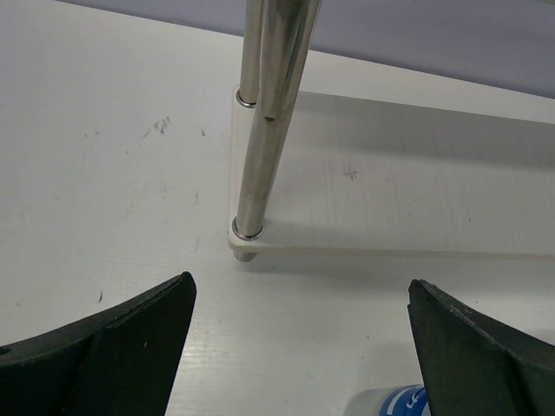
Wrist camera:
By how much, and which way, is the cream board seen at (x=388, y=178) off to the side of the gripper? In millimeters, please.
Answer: 84 mm right
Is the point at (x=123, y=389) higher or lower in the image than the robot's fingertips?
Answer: lower
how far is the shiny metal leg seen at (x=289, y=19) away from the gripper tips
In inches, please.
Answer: ~4.5 in
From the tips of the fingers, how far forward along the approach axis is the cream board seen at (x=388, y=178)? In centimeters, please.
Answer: ~24.8 cm
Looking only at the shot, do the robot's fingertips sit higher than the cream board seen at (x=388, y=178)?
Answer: no
